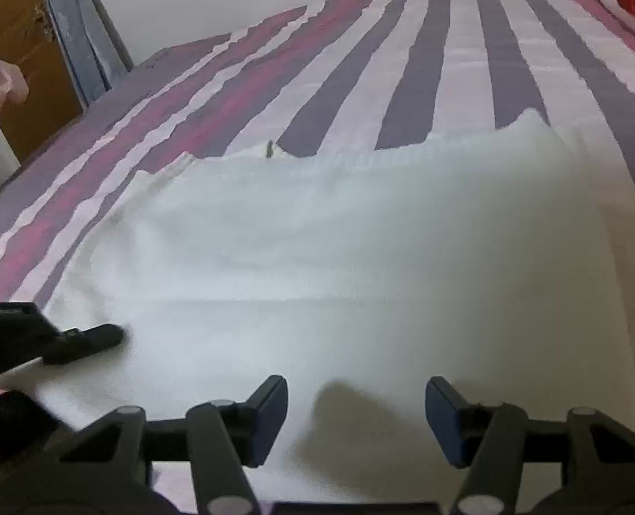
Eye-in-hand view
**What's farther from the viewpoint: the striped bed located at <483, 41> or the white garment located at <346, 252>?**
striped bed

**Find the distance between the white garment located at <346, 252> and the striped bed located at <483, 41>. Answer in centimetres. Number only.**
46.0

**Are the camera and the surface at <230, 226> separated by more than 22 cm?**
Yes.

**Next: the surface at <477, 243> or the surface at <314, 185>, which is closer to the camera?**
surface at <477, 243>

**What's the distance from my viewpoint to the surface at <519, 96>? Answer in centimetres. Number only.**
36.3

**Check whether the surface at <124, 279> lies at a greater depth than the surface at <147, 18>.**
No.

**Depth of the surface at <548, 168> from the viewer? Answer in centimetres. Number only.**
26.9

